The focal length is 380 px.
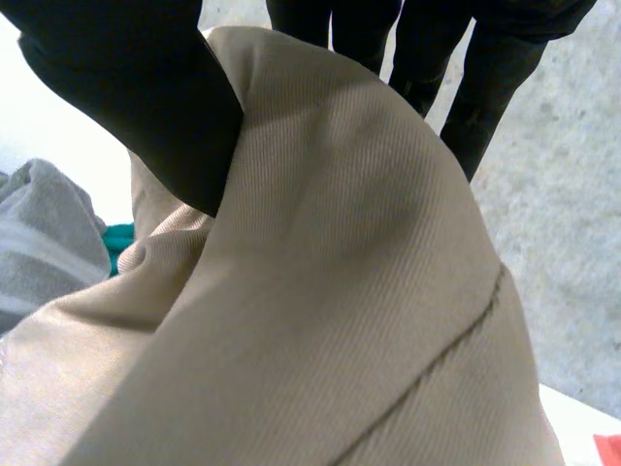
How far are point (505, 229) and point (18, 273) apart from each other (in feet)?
2.170

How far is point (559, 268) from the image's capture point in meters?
0.566

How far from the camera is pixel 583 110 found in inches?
20.28

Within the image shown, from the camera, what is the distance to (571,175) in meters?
0.536

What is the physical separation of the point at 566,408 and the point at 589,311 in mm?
145

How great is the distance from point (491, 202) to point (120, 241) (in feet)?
1.922

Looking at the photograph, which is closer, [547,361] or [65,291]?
[65,291]

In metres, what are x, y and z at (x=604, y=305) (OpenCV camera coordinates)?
(0.431, 0.109, 0.547)

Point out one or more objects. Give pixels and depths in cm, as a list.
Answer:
- green cloth (119, 238): 60.8 cm

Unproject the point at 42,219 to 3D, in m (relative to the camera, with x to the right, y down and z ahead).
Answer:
(-0.339, -0.013, 0.485)

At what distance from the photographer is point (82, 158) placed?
850mm

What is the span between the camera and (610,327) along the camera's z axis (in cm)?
54.9

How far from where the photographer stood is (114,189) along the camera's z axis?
874mm

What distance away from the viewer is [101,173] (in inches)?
34.00

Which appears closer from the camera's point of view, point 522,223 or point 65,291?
point 65,291

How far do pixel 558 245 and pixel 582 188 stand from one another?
87 mm

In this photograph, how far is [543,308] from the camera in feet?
1.922
